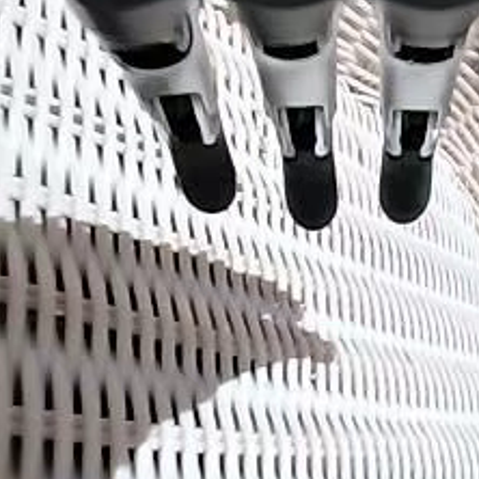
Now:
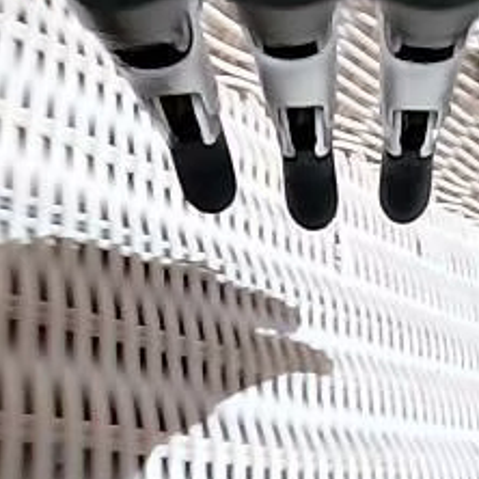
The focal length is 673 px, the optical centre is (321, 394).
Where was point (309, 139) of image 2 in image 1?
on the gripper
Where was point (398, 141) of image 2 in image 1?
on the gripper
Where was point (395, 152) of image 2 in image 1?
on the gripper
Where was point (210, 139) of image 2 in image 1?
on the gripper
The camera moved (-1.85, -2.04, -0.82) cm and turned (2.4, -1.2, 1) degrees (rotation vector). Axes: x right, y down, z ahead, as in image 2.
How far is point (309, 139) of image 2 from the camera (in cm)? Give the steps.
Match in image 1: it moves with the camera, so can't triangulate
Depth by eye ≈ 14.5 cm
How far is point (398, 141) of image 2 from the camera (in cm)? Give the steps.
Match in image 1: it moves with the camera, so can't triangulate
Depth by eye ≈ 15.1 cm
